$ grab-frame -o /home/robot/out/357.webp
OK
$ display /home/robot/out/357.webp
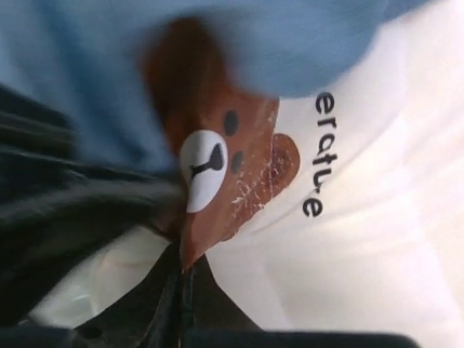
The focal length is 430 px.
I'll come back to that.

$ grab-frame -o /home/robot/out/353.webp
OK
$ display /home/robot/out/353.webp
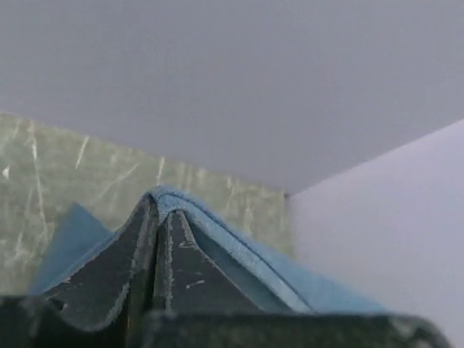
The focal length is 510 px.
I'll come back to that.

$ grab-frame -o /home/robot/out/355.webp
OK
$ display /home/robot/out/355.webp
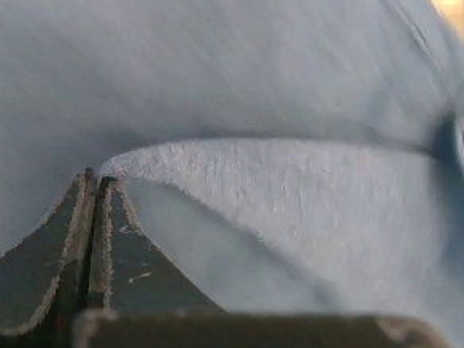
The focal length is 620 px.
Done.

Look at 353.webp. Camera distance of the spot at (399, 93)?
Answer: 795 mm.
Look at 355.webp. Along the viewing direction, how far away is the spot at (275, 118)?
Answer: 270 mm.
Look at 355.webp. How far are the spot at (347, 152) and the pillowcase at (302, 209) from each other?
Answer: 33 mm.
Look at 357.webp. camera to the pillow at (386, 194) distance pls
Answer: 210 mm.
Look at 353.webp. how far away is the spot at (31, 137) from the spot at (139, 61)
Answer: 206 mm.
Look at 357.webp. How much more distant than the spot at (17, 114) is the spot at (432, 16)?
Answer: 133 mm.
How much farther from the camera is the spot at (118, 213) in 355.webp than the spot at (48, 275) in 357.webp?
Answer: 33 mm.
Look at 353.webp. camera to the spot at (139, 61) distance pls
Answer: 633 mm.
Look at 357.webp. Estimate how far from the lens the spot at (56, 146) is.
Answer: 73 mm.
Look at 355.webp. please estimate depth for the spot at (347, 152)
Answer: 278 mm.
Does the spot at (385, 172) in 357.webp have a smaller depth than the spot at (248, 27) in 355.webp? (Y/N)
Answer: Y.
